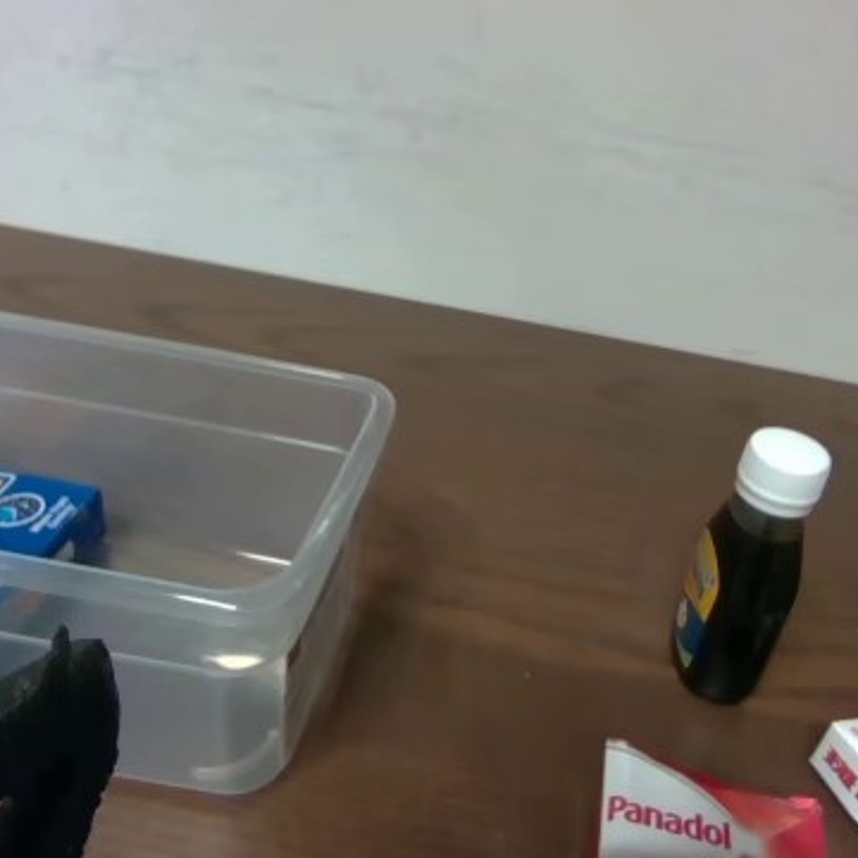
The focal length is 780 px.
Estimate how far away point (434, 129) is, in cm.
54.9
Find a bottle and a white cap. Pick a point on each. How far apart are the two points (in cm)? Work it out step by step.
Bottle: at (744, 575), depth ≈ 28.7 cm
White cap: at (785, 463), depth ≈ 27.0 cm
Gap across the image ≈ 4.3 cm
Depth gap = 28.7 - 27.0 = 1.7 cm
Straight-line distance = sqrt(gap across the image^2 + depth gap^2) = sqrt(4.3^2 + 1.7^2) = 4.6 cm
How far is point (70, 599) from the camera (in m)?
0.206
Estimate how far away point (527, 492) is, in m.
0.433
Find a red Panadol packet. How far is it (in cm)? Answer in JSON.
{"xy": [675, 813], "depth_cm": 23.6}
